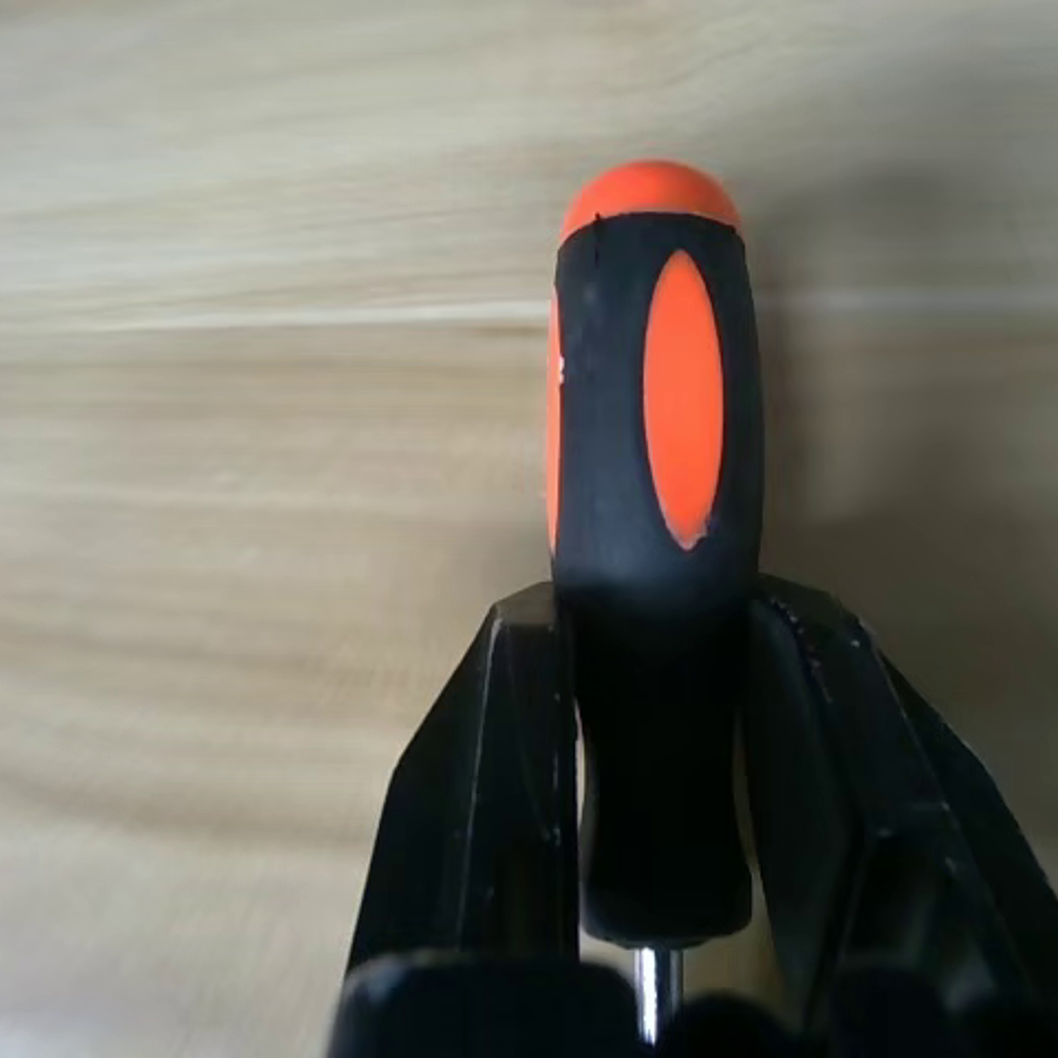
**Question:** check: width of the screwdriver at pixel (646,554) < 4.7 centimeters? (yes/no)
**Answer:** Yes.

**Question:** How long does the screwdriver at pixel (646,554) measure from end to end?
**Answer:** About 8.4 centimeters.

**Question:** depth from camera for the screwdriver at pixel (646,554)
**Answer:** About 8.6 centimeters.

